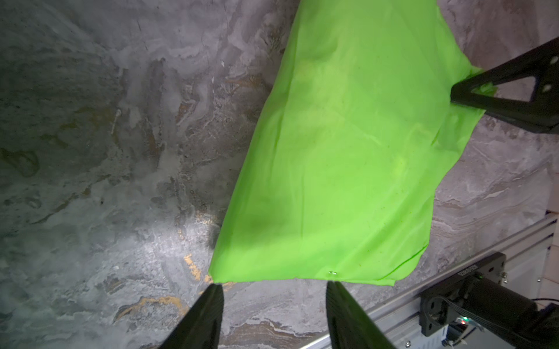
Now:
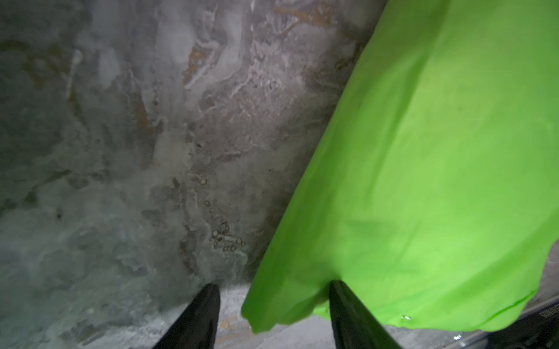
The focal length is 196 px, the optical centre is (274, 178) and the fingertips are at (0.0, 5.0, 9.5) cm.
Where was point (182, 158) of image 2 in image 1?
[175, 165]
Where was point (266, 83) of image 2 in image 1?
[224, 119]
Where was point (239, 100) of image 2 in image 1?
[208, 129]
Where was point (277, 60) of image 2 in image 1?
[229, 106]
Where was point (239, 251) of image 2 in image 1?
[214, 224]
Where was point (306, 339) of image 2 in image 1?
[269, 293]
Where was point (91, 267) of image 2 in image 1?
[119, 235]
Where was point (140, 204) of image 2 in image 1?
[150, 193]
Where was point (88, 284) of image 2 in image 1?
[116, 248]
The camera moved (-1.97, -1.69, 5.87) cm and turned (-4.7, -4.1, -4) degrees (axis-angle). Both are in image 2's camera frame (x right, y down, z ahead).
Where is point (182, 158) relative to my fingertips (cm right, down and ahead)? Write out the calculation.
Match in image 1: (175, 165)
Lens distortion: small
Without the rotation = (175, 165) rotated by (4.7, 4.1, 4) degrees = (193, 143)
Disparity in y = 143 - 158 = -15 px
Pixels from centre = 143 - 178 = -35 px
Depth = (focal length * move down - pixels from centre * move ahead) / disparity = (196 * (-1.69) - (-35) * 5.87) / (-15) = (-331.24 - (-205.45)) / (-15) = -125.79 / (-15) = 8.4 cm
Right of the camera = (x - centre x) * depth / focal length = (182 - 274) * 8.4 / 196 = -3.9 cm
Down from the camera = (y - centre y) * depth / focal length = (158 - 178) * 8.4 / 196 = -0.9 cm
Offset = (right, down, depth) - fingertips = (-3.9, -0.9, 8.4) - (0.0, 5.0, 9.5) = (-3.9, -5.9, -1.1) cm
Would the fingertips close on that exact spot? no
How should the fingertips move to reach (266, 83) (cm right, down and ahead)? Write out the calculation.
Match in image 1: (224, 119)
Lens distortion: small
Without the rotation = (224, 119) rotated by (4.7, 4.1, 4) degrees = (242, 99)
Disparity in x = 242 - 266 = -24 px
Pixels from centre = 242 - 274 = -32 px
Depth = (focal length * move right - pixels from centre * move ahead) / disparity = (196 * (-1.97) - (-32) * 5.87) / (-24) = (-386.12 - (-187.84)) / (-24) = -198.28 / (-24) = 8.3 cm
Right of the camera ~ -0.3 cm
Down from the camera ~ -3.8 cm
Offset = (right, down, depth) - fingertips = (-0.3, -3.8, 8.3) - (0.0, 5.0, 9.5) = (-0.3, -8.8, -1.2) cm
Would the fingertips close on that exact spot? no
